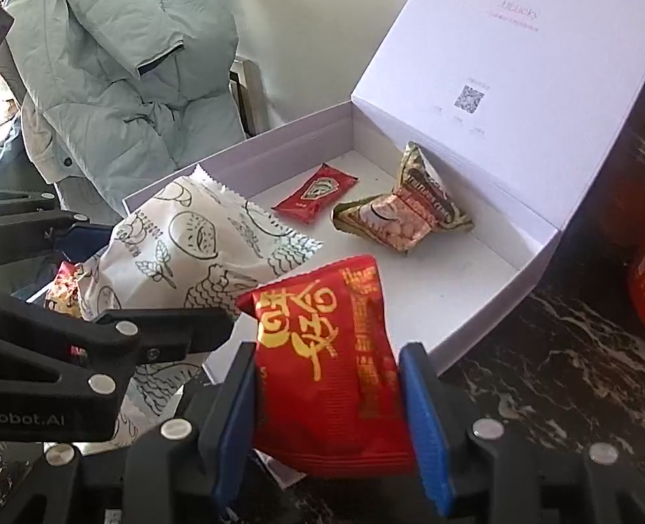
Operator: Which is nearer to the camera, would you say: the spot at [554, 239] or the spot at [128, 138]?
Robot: the spot at [554, 239]
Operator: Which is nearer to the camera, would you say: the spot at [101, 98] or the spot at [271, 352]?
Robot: the spot at [271, 352]
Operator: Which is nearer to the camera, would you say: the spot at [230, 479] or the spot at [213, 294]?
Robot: the spot at [230, 479]
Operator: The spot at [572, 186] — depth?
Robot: 22.1 centimeters
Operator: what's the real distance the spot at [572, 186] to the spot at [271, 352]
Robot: 22.1 centimeters
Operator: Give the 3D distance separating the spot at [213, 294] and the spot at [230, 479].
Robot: 8.2 centimeters
